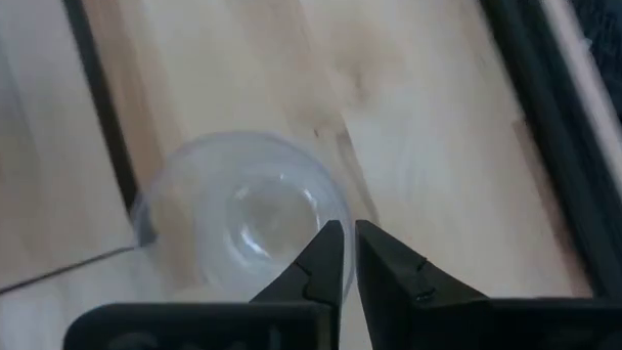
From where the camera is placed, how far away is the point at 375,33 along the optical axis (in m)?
0.190

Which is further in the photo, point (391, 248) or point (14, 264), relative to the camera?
point (14, 264)

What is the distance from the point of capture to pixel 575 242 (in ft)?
0.584

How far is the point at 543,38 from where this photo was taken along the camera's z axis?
172 mm

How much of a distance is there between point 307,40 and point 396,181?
0.096m

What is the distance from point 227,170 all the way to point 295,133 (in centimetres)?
4.4

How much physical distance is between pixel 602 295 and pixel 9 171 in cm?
34.1

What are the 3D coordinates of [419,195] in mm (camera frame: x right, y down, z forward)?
(61, 12, 185)

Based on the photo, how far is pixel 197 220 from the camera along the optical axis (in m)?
0.177

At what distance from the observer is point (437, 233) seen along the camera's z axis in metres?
0.183

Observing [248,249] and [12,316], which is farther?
[12,316]

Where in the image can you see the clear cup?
(242,219)

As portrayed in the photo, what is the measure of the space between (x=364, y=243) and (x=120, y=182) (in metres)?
0.165

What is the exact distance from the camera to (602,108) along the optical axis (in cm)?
17.4

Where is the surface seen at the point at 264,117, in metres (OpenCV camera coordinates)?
(-0.027, -0.033, 0.191)

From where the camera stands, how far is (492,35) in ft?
0.609

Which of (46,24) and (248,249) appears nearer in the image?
(248,249)

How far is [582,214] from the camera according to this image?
171 mm
